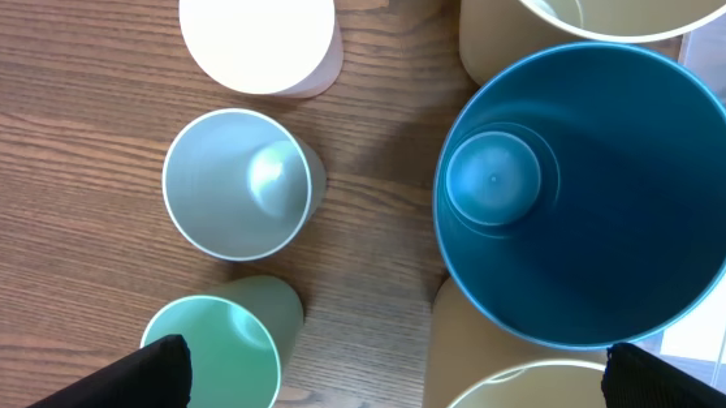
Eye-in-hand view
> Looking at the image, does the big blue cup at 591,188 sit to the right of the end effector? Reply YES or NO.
YES
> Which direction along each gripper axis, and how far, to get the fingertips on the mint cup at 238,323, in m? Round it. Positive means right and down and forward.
[-0.12, 0.14, 0.16]
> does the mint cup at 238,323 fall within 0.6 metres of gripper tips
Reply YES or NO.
YES
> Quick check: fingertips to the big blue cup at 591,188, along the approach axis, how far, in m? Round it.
0.13
